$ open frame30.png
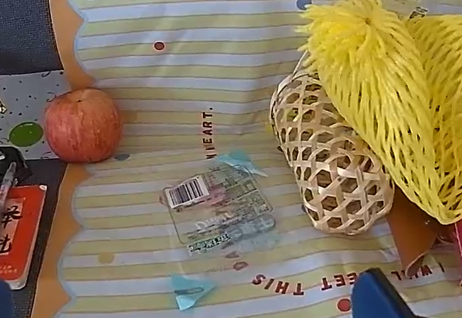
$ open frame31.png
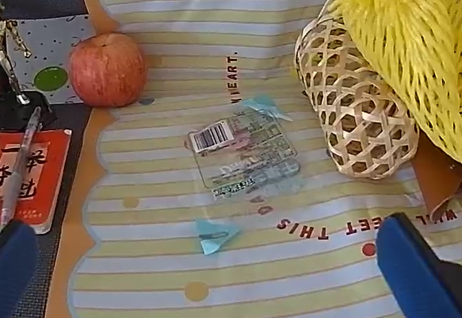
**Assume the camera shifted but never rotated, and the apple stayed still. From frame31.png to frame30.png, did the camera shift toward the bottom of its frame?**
No.

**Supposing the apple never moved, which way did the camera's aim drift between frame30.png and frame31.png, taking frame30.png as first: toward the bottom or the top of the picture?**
The bottom.

